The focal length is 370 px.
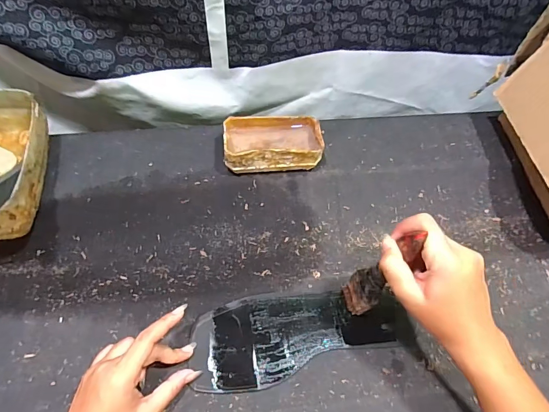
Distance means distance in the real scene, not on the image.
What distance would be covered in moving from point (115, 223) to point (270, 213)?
197 mm

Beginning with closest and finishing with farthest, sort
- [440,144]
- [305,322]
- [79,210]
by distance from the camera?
1. [305,322]
2. [79,210]
3. [440,144]

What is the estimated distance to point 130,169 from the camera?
483 millimetres

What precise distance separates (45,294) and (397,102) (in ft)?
2.423

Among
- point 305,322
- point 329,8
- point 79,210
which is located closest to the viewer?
point 305,322

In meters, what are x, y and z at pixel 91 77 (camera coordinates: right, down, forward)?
(-0.302, -0.212, 0.618)

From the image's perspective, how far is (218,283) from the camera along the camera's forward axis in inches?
16.83

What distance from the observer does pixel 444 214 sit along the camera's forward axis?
20.24 inches

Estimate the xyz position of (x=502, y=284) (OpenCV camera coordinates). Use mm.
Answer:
(265, 91, 436)

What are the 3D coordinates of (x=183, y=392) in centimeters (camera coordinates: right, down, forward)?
(-8.8, 18.2, 36.4)

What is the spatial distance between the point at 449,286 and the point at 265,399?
0.677 feet

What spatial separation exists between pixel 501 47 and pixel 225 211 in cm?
60.6

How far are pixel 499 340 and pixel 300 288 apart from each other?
19.6cm

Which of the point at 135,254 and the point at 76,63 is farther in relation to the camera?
the point at 76,63

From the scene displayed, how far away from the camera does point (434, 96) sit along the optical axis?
31.36 inches

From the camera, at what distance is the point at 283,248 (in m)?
0.474

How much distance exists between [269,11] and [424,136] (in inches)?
12.28

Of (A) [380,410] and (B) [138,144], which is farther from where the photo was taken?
(B) [138,144]

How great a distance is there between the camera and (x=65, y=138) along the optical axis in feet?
1.638

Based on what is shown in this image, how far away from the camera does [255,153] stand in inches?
18.13

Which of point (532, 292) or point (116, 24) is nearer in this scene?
point (532, 292)

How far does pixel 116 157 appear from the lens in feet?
1.620

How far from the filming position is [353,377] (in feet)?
1.233
